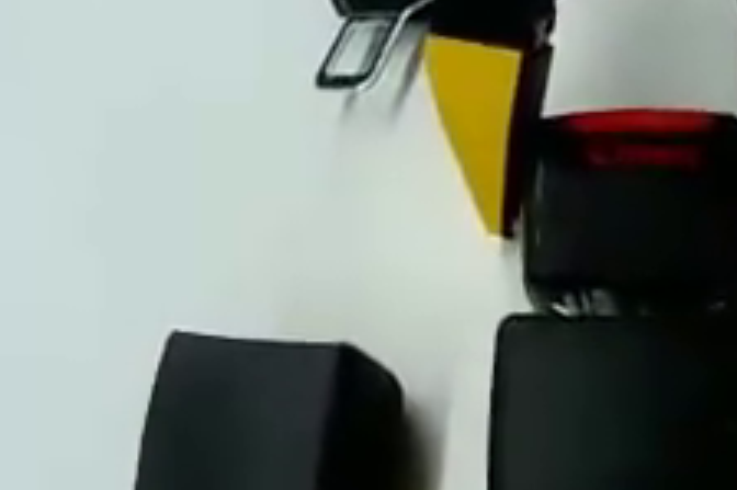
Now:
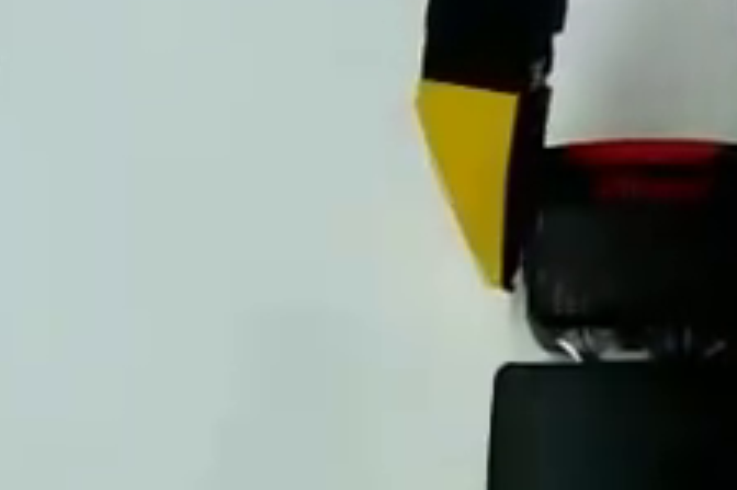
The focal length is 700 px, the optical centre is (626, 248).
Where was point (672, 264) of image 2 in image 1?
moved
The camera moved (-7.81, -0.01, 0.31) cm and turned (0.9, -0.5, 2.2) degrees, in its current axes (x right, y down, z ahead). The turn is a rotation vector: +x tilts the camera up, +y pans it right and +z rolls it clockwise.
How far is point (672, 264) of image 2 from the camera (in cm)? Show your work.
In image 1: it moved, so can't triangulate
Depth: about 14.7 cm
